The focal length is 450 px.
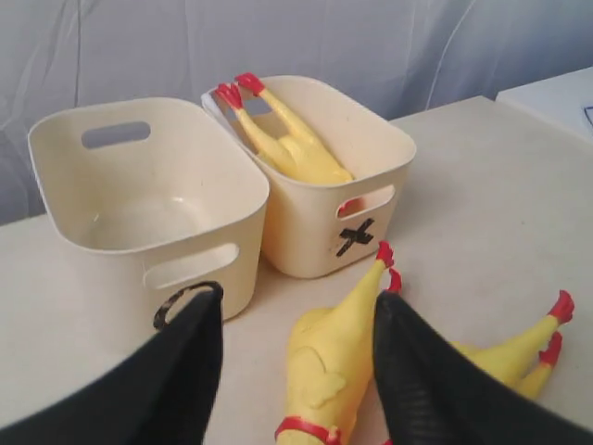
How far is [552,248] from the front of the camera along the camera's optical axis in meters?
0.593

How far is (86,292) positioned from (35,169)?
0.118 meters

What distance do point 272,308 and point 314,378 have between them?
0.152 m

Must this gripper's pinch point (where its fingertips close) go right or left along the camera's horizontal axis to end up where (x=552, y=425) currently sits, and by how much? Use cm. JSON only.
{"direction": "right", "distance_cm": 3.4}

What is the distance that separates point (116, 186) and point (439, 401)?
544 millimetres

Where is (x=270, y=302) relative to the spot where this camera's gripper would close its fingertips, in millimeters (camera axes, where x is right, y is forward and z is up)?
(-28, 367, -75)

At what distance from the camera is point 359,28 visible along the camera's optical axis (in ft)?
2.701

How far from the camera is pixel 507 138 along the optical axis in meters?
0.826

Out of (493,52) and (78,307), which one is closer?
(78,307)

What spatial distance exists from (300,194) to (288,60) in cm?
43.9

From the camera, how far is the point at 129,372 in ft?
0.258

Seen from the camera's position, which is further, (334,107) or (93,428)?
(334,107)

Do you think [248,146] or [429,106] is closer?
[248,146]

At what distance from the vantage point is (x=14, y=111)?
615 mm

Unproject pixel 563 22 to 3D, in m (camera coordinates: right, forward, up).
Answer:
(0.654, 1.121, 0.436)

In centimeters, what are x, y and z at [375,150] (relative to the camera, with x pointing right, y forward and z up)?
(9.7, 54.7, 6.2)

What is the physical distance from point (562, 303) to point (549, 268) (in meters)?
0.189

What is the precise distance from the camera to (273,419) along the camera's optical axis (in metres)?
0.389

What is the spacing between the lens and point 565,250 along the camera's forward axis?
0.593 m

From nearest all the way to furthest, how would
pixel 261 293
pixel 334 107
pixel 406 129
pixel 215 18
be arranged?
1. pixel 261 293
2. pixel 334 107
3. pixel 215 18
4. pixel 406 129

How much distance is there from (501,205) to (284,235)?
364 millimetres

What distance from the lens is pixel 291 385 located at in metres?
0.341

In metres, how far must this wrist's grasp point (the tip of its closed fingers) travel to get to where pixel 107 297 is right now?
0.289

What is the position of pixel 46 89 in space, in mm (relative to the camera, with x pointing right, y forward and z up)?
(-333, 618, 151)

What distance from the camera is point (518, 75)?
1.162m

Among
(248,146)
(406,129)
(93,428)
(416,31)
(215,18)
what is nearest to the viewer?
(93,428)

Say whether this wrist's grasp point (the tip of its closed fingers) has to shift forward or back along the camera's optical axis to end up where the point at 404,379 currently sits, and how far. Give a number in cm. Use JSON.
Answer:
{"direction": "back", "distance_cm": 2.7}
